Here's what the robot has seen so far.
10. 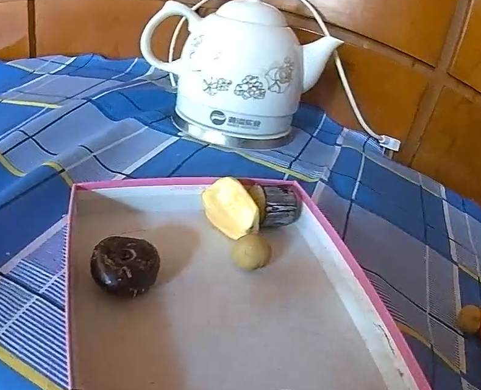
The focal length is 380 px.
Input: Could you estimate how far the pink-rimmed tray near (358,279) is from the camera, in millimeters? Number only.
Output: 245
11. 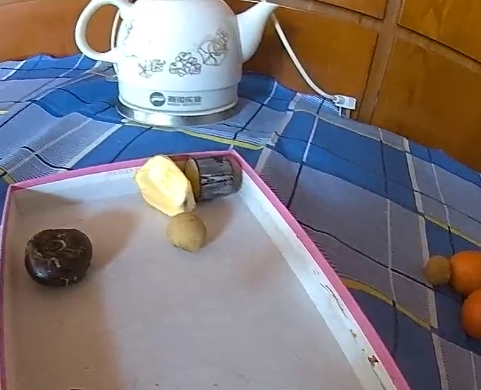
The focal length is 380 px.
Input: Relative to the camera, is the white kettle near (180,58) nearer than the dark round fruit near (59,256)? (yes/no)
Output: no
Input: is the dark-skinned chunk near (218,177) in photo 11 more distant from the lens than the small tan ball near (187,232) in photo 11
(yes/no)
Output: yes
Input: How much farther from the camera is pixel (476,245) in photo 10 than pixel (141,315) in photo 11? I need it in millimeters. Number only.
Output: 213
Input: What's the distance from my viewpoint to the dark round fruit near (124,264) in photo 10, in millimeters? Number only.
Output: 210
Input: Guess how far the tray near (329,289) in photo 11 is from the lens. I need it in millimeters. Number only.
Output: 216
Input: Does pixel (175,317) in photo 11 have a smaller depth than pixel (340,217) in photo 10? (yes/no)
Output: yes
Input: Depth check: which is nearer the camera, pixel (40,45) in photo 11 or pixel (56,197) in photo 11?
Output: pixel (56,197) in photo 11
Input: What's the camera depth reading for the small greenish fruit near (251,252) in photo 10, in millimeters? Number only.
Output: 252
